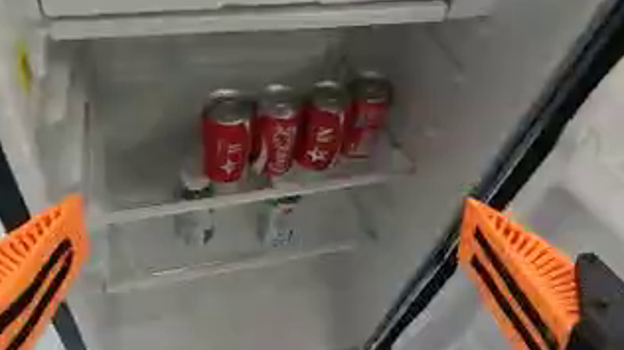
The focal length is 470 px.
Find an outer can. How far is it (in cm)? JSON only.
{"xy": [370, 87], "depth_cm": 55.6}
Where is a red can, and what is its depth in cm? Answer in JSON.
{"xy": [326, 103], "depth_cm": 52.7}
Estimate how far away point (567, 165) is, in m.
0.33
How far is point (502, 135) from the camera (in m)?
0.45
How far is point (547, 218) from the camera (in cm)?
36.3
